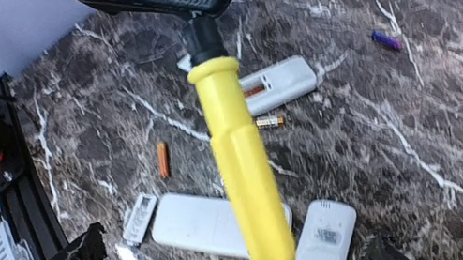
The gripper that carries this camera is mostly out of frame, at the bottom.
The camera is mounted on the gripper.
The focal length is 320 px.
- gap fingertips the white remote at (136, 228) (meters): 0.254
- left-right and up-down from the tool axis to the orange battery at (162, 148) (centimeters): left 7.9, then down 12.7
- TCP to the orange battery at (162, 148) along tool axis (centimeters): 23.6
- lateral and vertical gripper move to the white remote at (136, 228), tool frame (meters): left 0.100, then down 0.175
